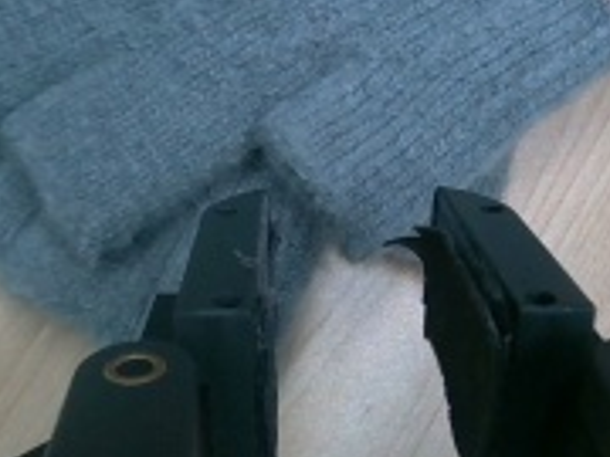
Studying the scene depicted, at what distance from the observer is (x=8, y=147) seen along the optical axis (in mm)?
116

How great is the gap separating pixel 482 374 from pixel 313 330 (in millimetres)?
55

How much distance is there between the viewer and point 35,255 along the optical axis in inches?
4.59

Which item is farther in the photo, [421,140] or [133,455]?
[421,140]

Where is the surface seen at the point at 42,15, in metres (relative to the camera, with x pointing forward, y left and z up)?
(0.119, 0.042, 0.034)

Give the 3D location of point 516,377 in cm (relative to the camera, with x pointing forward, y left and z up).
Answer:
(7.8, -2.3, -1.6)

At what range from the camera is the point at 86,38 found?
12.0 centimetres

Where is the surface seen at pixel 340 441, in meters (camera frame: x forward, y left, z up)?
(0.133, -0.007, -0.039)

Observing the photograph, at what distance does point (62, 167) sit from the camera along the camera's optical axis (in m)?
0.115

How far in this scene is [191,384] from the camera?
0.237 feet

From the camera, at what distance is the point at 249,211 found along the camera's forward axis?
0.338 ft

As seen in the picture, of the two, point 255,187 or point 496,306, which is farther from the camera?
point 255,187

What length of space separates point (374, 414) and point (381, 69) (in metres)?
0.062

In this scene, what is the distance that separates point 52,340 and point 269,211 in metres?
0.045

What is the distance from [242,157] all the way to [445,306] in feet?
0.125

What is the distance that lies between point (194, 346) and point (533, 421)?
0.038m

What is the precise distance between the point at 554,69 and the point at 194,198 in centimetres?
6.4

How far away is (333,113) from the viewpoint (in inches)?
4.74

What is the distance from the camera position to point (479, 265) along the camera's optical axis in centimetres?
8.9

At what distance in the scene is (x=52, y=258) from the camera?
117mm
